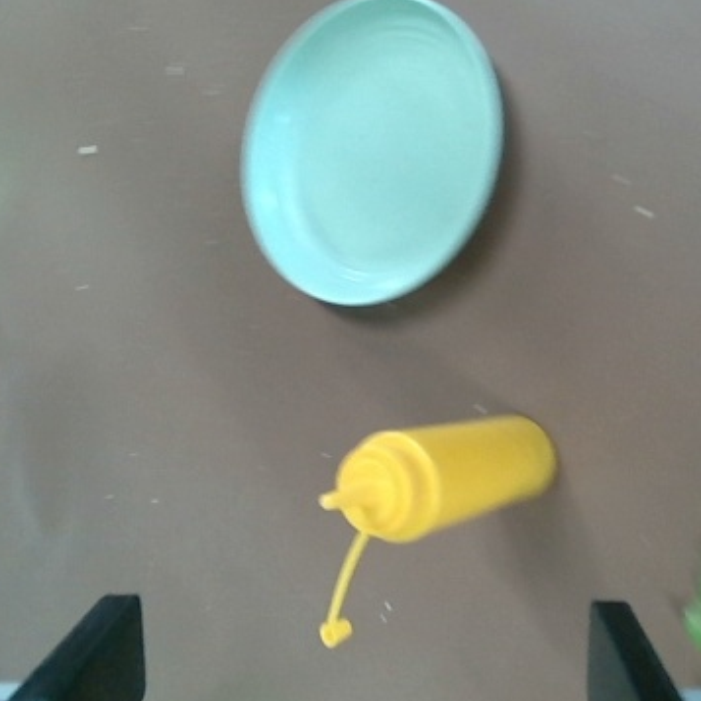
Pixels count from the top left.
> What two moves in the plane at right angles to the fingers would put the TCP in line with the mint-green plate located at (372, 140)? Don't use digits.
left: one inch and up: six inches
> Does the TCP fall short of the yellow squeeze bottle after 13 inches along its heading?
no
> Is the mint-green plate still farther away than 20 inches along the line the tool tip is pointing?
no
